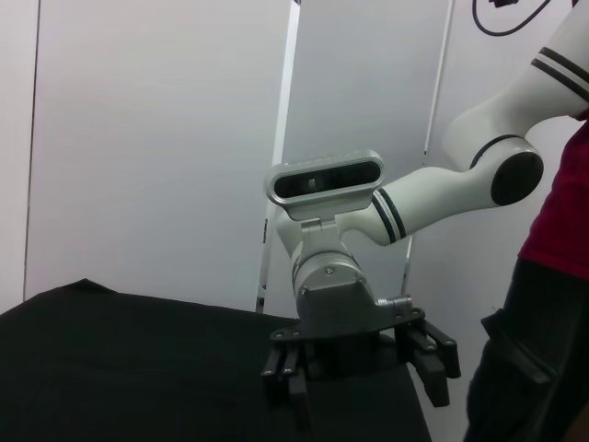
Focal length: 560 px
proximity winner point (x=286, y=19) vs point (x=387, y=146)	point (x=286, y=19)
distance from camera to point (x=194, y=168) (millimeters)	881
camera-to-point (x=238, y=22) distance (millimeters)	850
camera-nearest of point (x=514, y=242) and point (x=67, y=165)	point (x=67, y=165)
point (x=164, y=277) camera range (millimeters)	910
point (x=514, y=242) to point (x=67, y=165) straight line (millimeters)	1070
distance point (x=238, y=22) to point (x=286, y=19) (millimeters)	74
